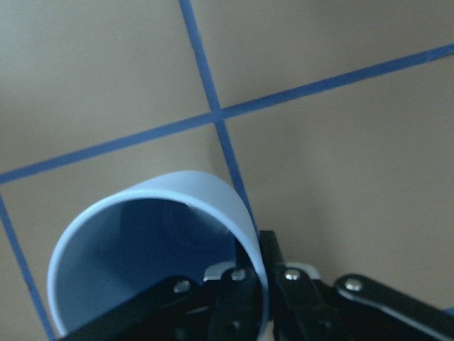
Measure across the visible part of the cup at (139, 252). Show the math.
Physical span ≈ 7.9 cm
Edge pixels: (52, 253), (259, 252)
Apparent span = sqrt((259 - 52)^2 + (253 - 252)^2) = 207 px
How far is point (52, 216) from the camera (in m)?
0.332
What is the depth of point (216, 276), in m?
0.113
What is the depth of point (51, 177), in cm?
32.7
